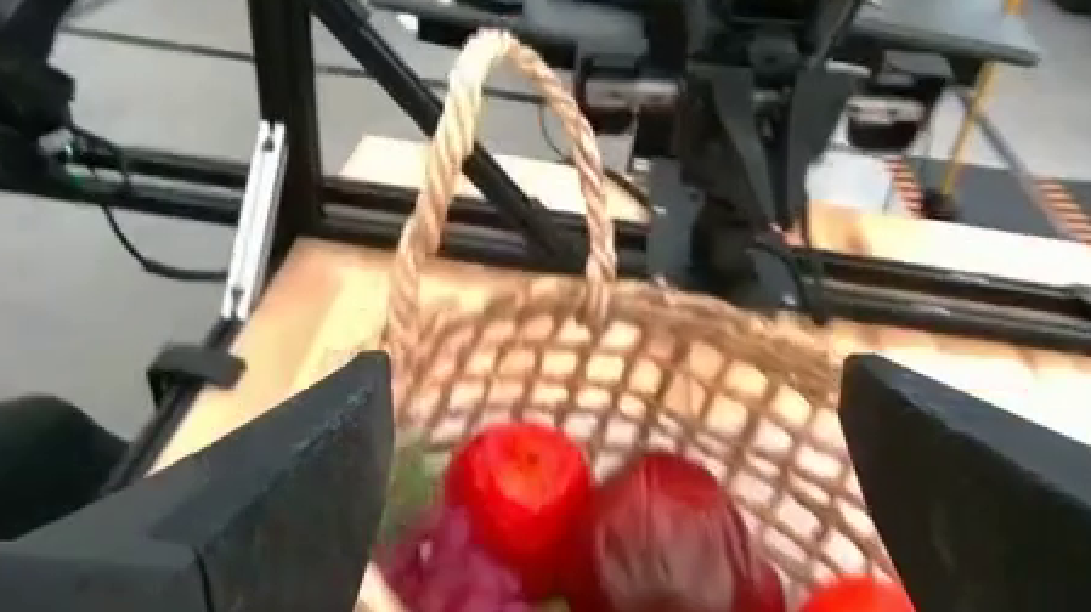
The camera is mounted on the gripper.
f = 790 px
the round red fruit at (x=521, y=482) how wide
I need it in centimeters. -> The physical width of the round red fruit at (x=521, y=482) comes out to 6.1 centimeters.
